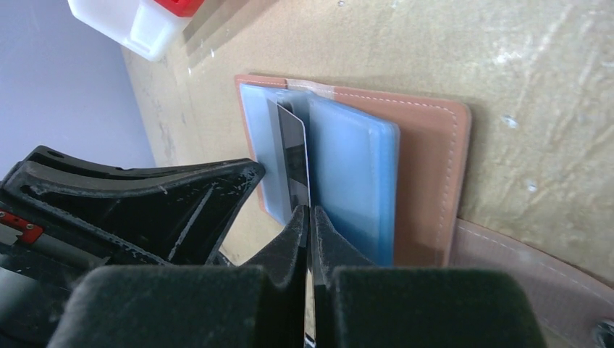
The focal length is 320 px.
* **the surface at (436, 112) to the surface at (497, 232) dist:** 4.4 centimeters
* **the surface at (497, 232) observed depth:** 10.1 centimeters
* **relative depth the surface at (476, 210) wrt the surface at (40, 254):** -2.7 centimeters
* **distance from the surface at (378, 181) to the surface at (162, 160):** 55.4 centimeters
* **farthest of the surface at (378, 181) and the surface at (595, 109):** the surface at (378, 181)
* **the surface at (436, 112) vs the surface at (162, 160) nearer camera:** the surface at (436, 112)
